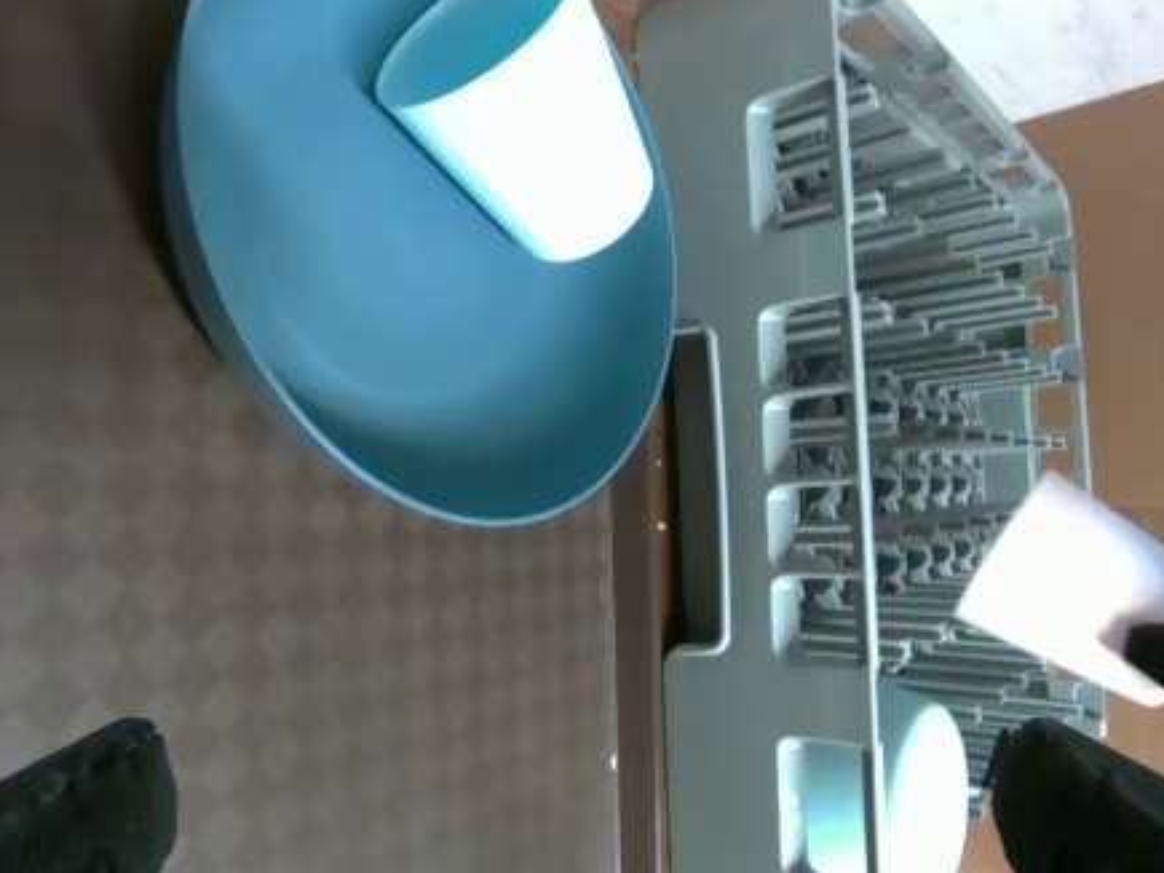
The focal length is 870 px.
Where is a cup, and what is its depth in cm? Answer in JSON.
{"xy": [501, 84], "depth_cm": 26.9}
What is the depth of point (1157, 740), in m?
0.823
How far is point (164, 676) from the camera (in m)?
0.236
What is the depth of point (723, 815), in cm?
39.2
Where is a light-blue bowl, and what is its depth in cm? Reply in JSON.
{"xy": [458, 360], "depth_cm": 32.1}
